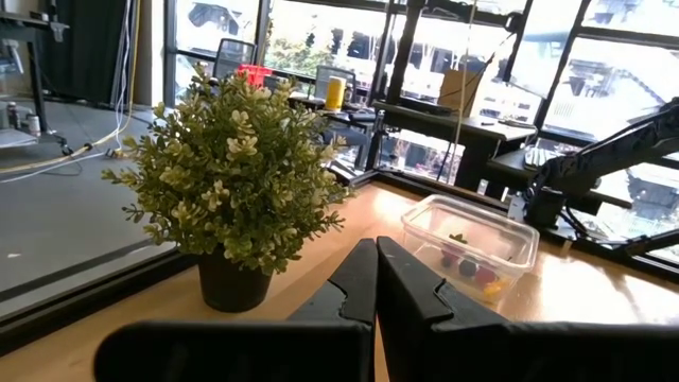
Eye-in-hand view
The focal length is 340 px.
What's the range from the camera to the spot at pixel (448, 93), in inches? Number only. 49.9
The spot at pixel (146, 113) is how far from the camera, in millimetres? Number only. 4152
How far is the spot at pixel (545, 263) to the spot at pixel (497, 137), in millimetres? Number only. 541
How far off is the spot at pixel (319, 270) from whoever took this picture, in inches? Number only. 16.6
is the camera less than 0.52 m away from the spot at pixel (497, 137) no
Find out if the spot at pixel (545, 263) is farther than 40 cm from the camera yes
